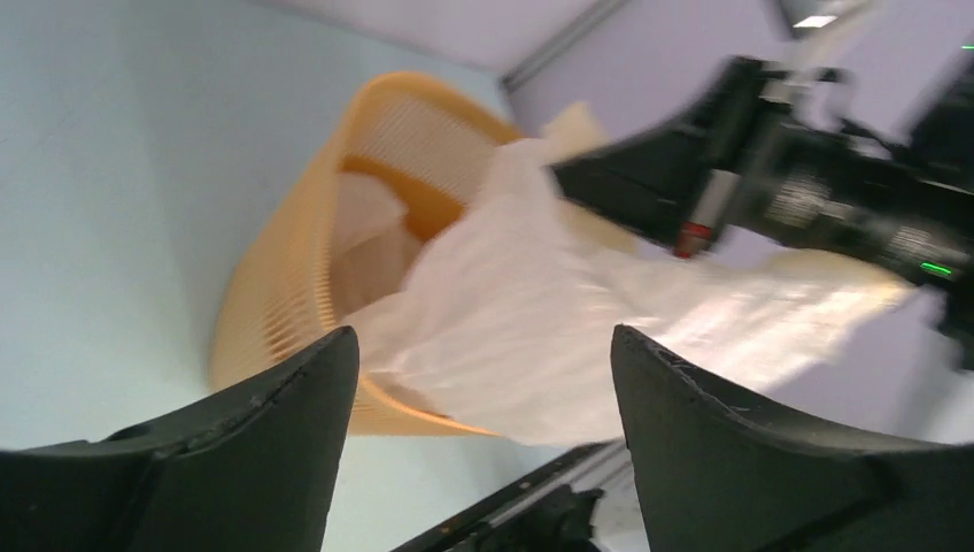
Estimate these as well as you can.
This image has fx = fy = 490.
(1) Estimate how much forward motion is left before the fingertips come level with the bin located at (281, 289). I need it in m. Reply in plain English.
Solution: The approach depth from the fingertips to the bin located at (281, 289) is about 0.114 m.
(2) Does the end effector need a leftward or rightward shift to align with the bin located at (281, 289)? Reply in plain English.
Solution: The bin located at (281, 289) lies to the gripper's left.
